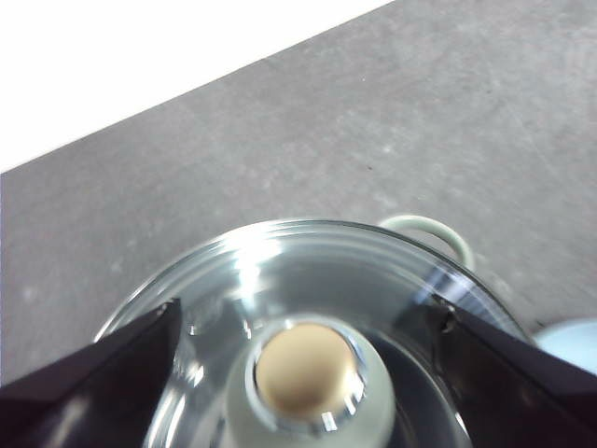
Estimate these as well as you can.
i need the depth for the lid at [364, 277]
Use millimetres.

262 mm

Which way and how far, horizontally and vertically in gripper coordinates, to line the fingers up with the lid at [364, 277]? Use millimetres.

Right: 36 mm, down: 51 mm

